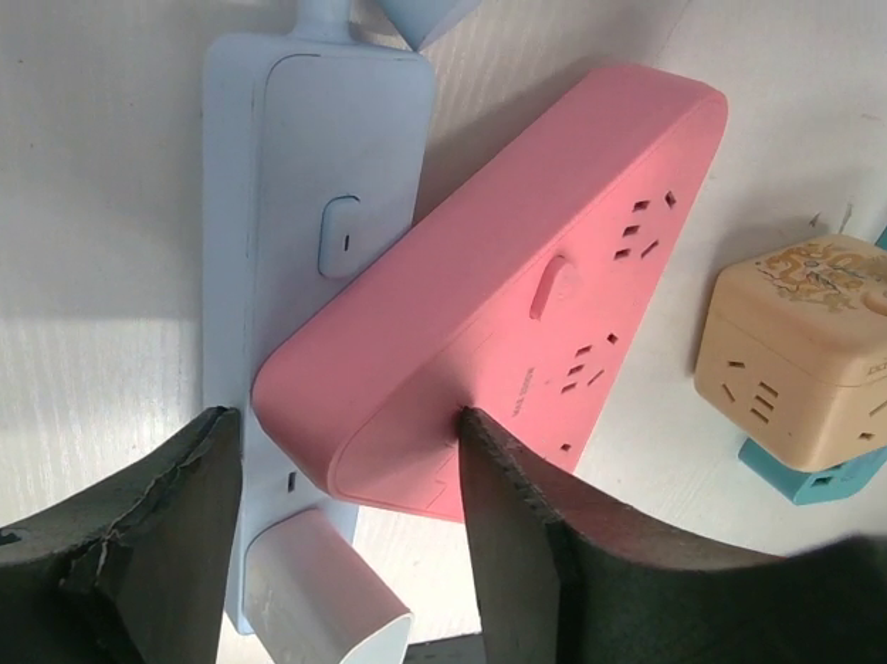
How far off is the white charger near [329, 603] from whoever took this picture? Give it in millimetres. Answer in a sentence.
From the viewpoint of this photo, the white charger near [329, 603] is 156 mm away.
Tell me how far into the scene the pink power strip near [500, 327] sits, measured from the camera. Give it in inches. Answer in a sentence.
The estimated depth of the pink power strip near [500, 327] from the camera is 5.2 in.
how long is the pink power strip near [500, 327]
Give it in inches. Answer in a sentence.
The estimated length of the pink power strip near [500, 327] is 4.7 in.
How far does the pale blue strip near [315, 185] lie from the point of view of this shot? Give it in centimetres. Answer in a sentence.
The camera is separated from the pale blue strip near [315, 185] by 12.2 cm.
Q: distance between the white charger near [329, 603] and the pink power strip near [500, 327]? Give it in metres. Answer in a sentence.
The direct distance between the white charger near [329, 603] and the pink power strip near [500, 327] works out to 0.082 m.
